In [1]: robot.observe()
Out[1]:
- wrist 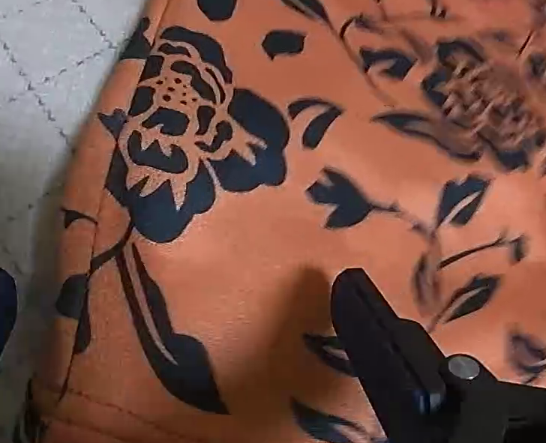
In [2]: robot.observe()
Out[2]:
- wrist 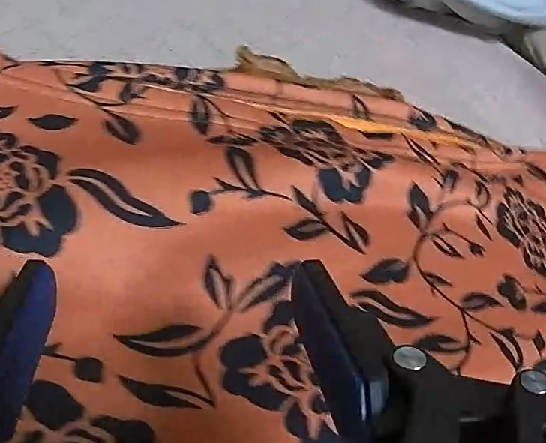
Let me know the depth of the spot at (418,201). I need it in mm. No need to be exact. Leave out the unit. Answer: 286
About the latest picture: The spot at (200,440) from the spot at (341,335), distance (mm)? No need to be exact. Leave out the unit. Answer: 95
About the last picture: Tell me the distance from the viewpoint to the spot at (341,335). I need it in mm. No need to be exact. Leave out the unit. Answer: 96
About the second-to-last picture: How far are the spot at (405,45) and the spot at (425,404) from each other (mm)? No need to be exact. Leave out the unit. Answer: 162
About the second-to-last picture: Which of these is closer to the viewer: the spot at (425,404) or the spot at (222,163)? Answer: spot at (425,404)
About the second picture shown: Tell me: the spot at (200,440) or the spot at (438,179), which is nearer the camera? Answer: spot at (200,440)
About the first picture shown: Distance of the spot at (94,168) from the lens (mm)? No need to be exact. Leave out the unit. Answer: 119
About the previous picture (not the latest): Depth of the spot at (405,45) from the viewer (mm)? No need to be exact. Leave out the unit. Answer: 191
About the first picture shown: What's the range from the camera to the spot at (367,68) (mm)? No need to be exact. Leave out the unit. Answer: 175
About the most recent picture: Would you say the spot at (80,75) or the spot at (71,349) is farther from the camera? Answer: spot at (80,75)
